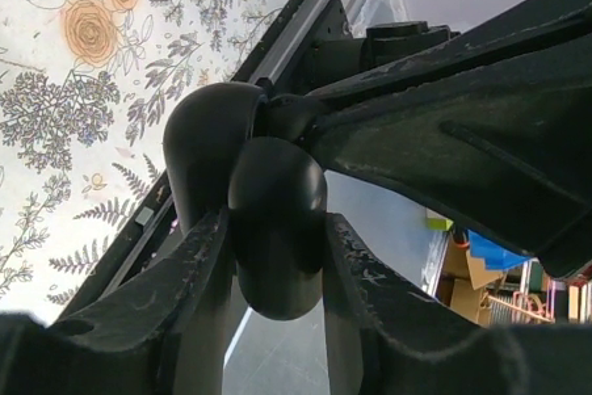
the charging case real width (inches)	0.8
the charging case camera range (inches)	4.9
